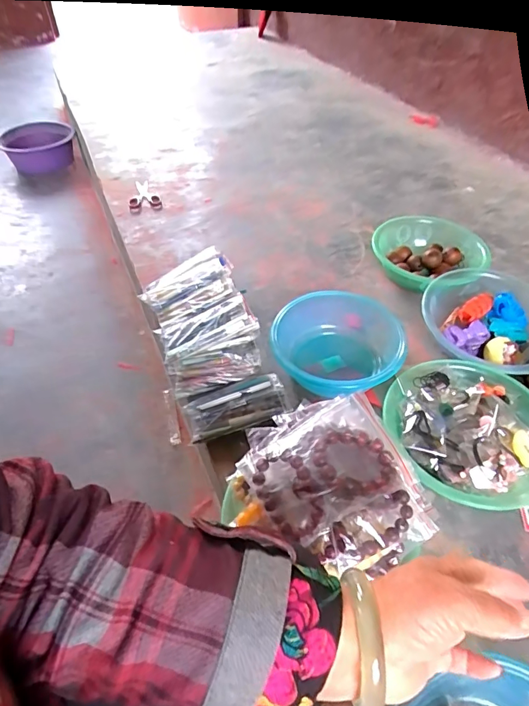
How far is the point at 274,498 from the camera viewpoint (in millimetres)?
460

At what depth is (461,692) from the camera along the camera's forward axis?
46.1 cm

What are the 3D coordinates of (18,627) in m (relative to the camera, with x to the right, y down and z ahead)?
(-0.134, 0.150, 0.237)

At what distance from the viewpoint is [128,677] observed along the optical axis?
9.31 inches

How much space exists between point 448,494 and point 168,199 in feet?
3.30

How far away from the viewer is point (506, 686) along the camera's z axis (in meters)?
0.47

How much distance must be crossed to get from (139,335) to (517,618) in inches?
39.26

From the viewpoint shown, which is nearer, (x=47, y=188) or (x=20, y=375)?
(x=20, y=375)

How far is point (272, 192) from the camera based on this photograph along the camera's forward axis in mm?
1242

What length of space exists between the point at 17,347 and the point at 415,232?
40.43 inches

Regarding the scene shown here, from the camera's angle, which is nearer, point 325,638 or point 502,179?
point 325,638

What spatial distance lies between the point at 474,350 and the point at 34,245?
1366 millimetres

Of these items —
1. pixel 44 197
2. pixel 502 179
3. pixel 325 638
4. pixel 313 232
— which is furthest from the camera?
pixel 44 197

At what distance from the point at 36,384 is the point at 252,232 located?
2.180 ft

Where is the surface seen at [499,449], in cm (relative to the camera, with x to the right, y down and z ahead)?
(31.4, 12.8, 57.7)

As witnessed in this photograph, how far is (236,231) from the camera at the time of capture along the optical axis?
1.11 meters

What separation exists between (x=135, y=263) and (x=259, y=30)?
1.71 m

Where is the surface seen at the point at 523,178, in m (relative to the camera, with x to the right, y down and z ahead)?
(0.758, -0.511, 1.267)

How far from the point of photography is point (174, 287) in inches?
30.96

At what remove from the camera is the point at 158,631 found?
9.19 inches

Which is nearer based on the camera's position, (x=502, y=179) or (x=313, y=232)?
(x=313, y=232)

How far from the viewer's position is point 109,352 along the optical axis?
1.10 m

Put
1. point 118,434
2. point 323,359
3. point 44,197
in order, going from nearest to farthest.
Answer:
point 323,359 < point 118,434 < point 44,197
